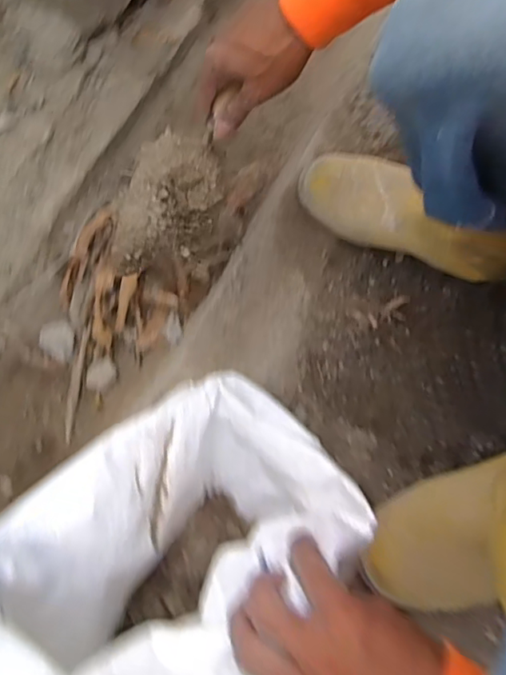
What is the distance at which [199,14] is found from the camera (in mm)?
667

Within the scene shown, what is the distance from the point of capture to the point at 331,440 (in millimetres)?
609

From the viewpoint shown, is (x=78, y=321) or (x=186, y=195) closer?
(x=186, y=195)

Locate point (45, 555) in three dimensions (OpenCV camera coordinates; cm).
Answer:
(-16.2, 16.2, 42.3)

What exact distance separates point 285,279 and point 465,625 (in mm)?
350

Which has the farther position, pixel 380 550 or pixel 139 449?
pixel 380 550

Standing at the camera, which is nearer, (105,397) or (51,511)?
(51,511)

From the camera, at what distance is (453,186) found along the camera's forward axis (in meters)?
0.27

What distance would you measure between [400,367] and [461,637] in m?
0.24

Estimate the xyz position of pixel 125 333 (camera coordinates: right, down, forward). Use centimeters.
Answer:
(-18.0, -1.0, 72.5)

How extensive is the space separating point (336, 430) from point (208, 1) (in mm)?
593

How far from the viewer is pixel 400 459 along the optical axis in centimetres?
61.0

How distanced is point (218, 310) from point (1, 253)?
10.56 inches

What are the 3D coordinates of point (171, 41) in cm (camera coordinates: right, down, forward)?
(-10.9, -40.7, 65.5)

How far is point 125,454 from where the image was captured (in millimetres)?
479

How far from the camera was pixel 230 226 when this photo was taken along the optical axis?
681 mm

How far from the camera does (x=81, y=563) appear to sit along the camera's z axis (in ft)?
1.47

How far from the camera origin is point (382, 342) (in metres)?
0.62

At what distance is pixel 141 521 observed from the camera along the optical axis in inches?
19.19

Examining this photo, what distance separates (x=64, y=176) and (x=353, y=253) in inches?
14.20

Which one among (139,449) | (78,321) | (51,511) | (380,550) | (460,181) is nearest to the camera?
(460,181)

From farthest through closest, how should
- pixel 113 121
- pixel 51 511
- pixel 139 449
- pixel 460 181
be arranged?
pixel 113 121 > pixel 139 449 > pixel 51 511 > pixel 460 181

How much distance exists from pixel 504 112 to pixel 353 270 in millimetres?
410
